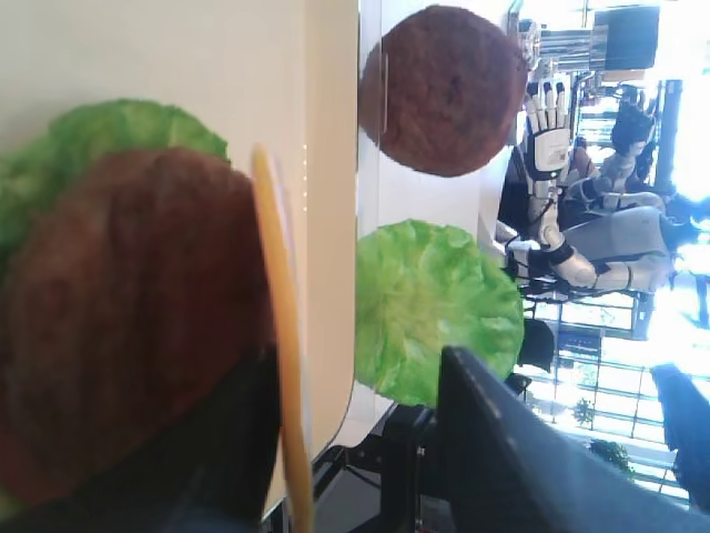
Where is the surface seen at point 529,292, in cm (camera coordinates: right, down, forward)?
(46.7, 13.6, 146.8)

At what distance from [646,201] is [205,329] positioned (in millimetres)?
1543

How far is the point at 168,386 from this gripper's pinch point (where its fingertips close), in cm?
4.8

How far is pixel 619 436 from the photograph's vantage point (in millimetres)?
4596

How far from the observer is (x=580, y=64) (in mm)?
1194

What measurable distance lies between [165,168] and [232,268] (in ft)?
0.12

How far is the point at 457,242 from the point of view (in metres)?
0.31

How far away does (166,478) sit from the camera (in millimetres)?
69

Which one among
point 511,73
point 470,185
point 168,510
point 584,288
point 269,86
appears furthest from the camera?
point 584,288

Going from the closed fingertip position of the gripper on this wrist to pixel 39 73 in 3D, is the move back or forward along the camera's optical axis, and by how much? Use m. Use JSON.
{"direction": "forward", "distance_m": 0.022}

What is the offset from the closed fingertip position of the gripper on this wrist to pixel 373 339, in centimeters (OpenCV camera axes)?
(0.9, 3.1, 20.8)

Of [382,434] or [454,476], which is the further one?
[382,434]

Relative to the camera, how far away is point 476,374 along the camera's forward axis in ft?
0.33

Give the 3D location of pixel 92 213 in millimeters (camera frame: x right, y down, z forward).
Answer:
(-53, -6, 110)

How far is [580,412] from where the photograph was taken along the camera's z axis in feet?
15.50

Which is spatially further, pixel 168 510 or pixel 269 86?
pixel 269 86

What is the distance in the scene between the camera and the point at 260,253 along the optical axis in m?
0.16

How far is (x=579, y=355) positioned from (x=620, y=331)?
39.2cm

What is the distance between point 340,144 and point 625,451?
5.16 metres

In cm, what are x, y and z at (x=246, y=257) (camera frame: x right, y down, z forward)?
(-3.2, 0.4, 15.7)

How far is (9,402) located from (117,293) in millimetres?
27

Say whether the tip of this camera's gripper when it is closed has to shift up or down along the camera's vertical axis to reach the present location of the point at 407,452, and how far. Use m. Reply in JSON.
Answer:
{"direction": "down", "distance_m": 0.150}

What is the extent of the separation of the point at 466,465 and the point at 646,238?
1406 millimetres

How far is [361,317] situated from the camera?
32.7 centimetres

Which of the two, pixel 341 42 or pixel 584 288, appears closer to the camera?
pixel 341 42

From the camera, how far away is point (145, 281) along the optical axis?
0.12m

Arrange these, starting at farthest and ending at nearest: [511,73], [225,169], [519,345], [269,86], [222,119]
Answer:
[519,345] > [511,73] > [269,86] > [222,119] > [225,169]
